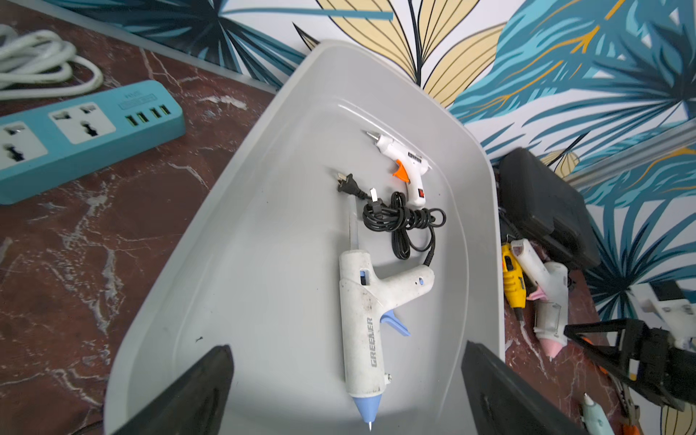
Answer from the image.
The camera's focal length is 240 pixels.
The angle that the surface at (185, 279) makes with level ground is 83 degrees.
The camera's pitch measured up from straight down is 35 degrees.
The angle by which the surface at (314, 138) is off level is 2 degrees.
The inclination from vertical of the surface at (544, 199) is 89 degrees.
